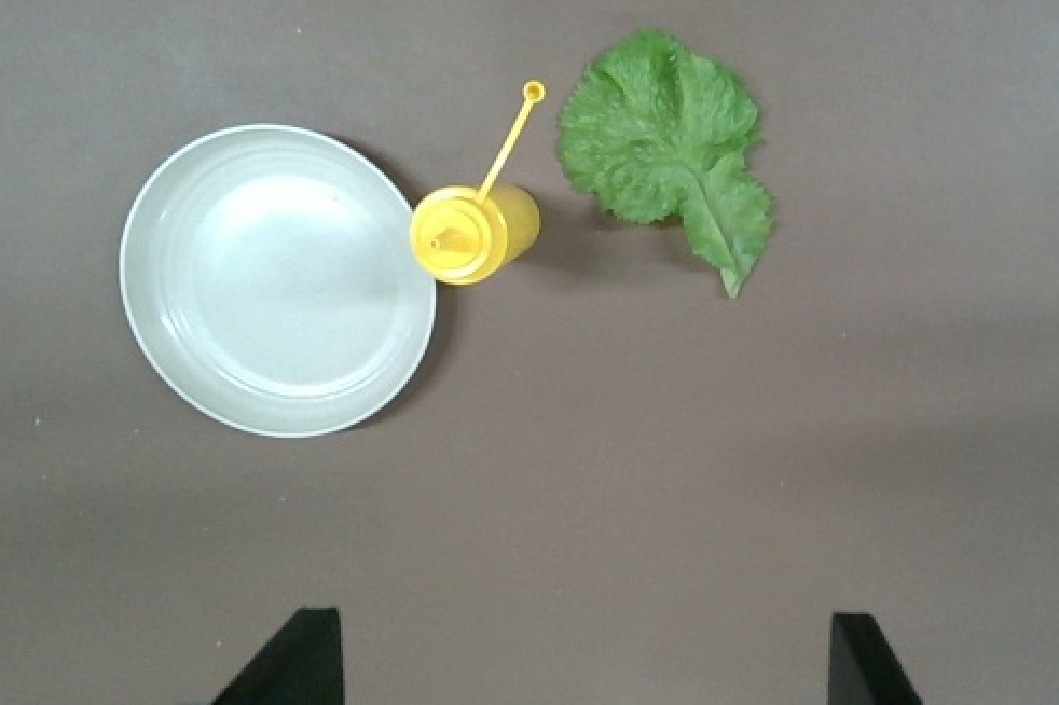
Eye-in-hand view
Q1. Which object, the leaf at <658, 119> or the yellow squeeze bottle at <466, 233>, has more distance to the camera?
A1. The leaf is the farther one.

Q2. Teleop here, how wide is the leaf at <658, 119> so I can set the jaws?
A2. About 14.1 centimeters.

